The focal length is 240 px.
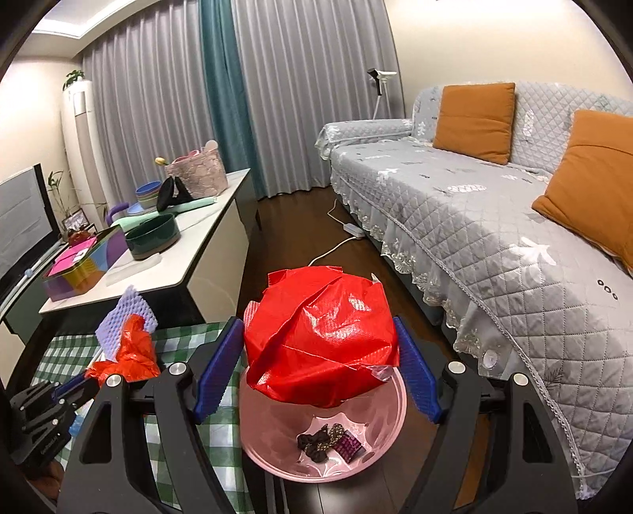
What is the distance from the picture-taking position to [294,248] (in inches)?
49.81

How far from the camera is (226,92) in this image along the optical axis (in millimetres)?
1559

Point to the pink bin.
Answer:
(388, 419)

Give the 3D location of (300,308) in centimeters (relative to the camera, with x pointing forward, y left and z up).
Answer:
(11.0, 0.7, -2.3)

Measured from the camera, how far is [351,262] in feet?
3.50

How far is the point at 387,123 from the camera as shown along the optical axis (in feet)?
4.91

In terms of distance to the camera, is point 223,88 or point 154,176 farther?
point 154,176

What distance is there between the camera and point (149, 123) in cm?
156.4

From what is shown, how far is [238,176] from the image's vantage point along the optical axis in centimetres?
116.3

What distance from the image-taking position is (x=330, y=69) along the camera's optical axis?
1.64 meters

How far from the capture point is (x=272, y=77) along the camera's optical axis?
161.9 cm

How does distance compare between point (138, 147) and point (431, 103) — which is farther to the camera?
point (138, 147)

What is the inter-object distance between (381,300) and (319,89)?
220.3 cm

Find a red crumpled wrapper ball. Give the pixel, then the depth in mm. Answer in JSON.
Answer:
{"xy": [321, 336], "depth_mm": 101}

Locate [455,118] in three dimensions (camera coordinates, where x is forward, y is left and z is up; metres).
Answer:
(0.919, -0.697, 0.705)

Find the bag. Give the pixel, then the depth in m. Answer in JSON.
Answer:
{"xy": [131, 356], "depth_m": 0.184}

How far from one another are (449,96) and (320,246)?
1.10 m

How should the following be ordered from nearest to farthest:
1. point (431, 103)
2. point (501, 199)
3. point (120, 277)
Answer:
point (120, 277), point (501, 199), point (431, 103)

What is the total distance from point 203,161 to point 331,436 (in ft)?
3.10

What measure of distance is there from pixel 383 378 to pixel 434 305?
0.55 meters
